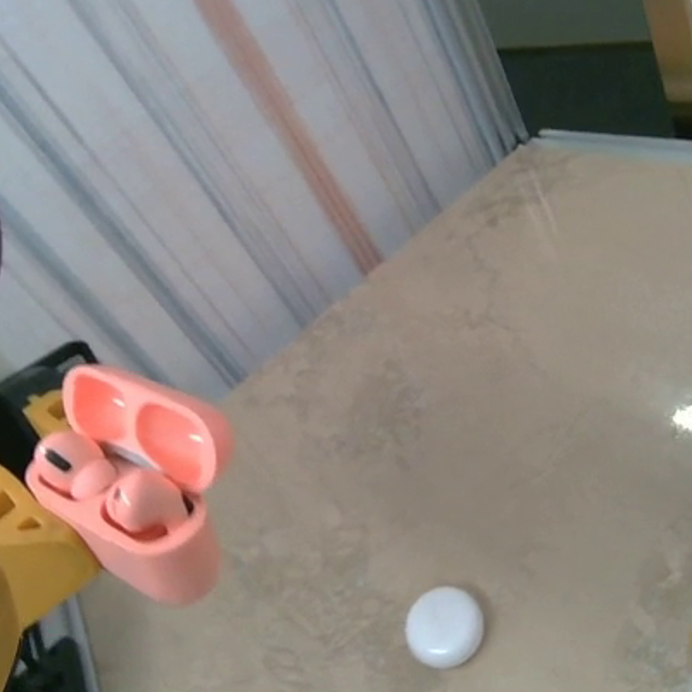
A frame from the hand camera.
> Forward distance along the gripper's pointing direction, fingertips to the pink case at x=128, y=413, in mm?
82 mm.
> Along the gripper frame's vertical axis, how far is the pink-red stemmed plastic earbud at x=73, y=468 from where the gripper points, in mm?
Down 29 mm.
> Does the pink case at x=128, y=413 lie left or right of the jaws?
Left.
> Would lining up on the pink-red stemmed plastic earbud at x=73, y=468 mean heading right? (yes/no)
No.
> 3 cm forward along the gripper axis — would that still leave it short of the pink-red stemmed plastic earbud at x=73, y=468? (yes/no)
Yes.
